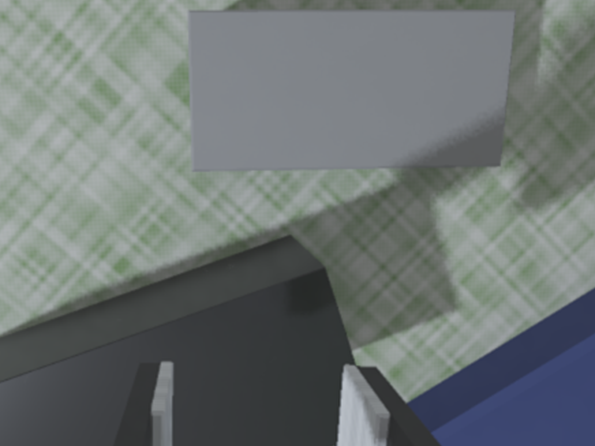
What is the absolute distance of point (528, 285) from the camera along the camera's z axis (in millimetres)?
221

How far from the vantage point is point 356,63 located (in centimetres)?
16.6

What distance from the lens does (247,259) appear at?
0.591 ft

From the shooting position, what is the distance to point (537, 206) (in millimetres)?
216

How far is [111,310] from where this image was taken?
170 mm

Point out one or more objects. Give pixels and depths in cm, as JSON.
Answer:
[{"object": "block", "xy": [74, 381], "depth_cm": 13.6}]

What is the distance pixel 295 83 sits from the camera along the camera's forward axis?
0.163 meters

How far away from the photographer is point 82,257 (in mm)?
184
